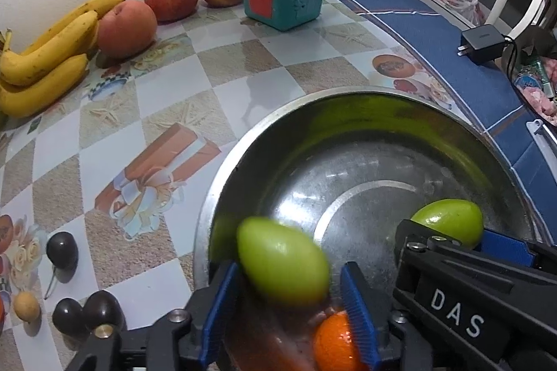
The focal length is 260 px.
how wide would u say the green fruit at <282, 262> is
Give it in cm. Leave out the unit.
4.8

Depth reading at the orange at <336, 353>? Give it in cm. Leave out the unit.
10.3

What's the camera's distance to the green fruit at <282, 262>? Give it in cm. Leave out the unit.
11.8

